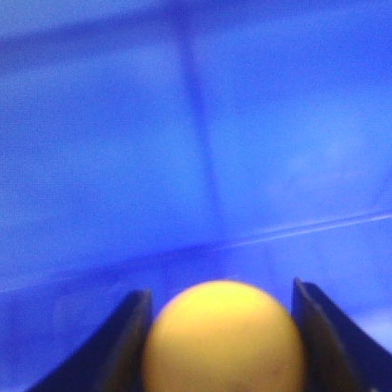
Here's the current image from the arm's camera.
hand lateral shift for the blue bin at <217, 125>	0.1 centimetres left
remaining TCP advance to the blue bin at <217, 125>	1.9 centimetres
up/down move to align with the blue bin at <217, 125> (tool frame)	4.7 centimetres up
